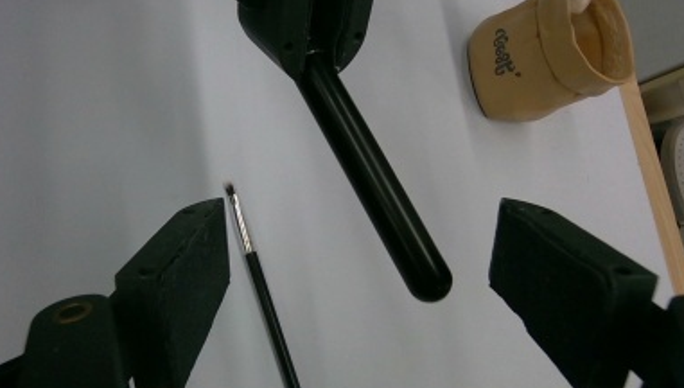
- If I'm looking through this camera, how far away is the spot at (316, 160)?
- Looks like 22.1 centimetres.
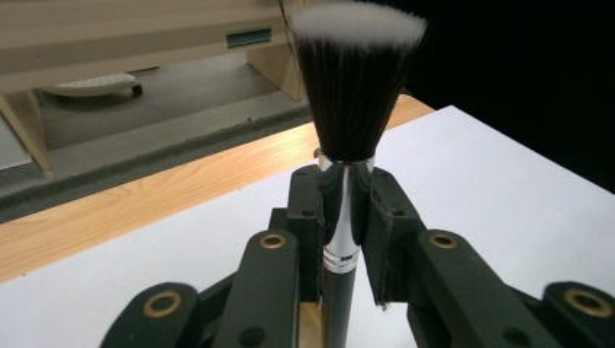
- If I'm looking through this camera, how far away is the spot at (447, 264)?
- Looks like 6.0 centimetres.
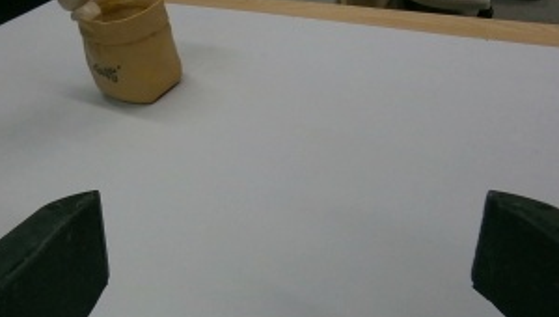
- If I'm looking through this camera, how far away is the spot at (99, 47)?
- Looks like 32.8 centimetres.
